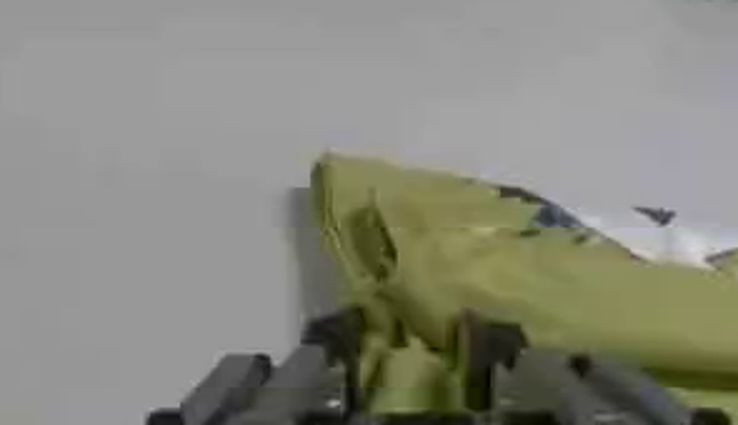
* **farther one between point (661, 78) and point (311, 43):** Point (661, 78).
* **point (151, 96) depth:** 12.8 inches.
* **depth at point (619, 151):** 14.7 inches.
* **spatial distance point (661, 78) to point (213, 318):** 12.9 inches.
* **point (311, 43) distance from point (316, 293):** 7.3 inches.
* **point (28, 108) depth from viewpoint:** 11.8 inches.
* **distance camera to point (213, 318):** 9.2 inches.
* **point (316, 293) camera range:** 9.8 inches.
